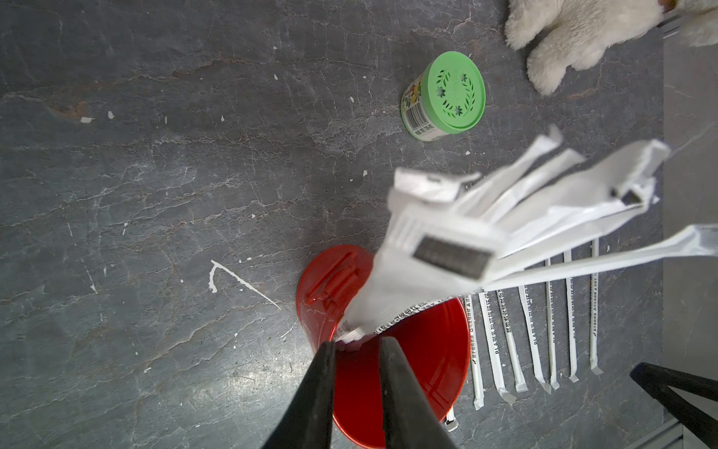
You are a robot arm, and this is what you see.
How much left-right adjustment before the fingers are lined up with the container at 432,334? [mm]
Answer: Right by 53 mm
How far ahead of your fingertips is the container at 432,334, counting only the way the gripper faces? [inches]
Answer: 2.4 in
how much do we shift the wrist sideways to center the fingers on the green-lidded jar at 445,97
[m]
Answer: Right by 0.079 m
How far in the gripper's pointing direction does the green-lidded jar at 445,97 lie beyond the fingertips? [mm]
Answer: 187 mm
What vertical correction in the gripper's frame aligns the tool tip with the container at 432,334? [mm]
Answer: Down by 64 mm
